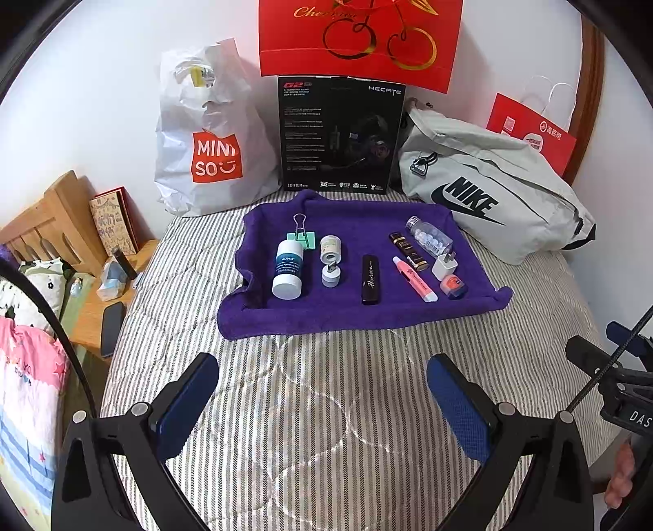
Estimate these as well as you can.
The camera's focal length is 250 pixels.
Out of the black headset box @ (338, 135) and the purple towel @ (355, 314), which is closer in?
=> The purple towel
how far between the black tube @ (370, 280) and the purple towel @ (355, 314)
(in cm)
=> 6.8 centimetres
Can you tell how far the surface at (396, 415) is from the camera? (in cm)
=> 23.1 centimetres
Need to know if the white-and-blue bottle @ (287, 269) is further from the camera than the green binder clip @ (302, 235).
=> No
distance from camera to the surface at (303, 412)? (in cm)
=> 23.5 centimetres
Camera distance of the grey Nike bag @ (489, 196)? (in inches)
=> 13.1 inches
